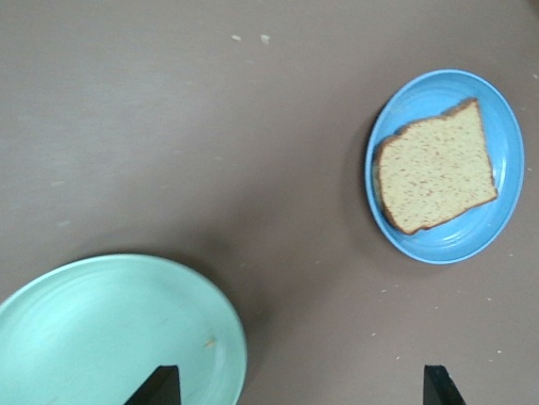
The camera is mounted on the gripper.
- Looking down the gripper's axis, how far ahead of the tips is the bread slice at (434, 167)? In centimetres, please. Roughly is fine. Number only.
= 26
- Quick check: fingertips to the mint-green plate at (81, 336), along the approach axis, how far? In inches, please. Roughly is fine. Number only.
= 6
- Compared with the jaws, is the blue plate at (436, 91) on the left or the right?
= right
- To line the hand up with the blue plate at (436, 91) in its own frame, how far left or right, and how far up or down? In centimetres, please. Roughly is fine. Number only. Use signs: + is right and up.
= 12, 17
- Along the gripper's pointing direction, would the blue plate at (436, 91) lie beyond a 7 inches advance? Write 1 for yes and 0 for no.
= 1
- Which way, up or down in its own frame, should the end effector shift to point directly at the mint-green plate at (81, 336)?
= down
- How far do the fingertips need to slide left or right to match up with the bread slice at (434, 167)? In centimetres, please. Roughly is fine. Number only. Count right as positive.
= 12
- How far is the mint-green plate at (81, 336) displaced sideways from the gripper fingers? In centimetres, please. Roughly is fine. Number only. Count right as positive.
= -19
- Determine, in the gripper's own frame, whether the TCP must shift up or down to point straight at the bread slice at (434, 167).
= up
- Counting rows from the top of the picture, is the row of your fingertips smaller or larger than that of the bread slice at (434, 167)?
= larger
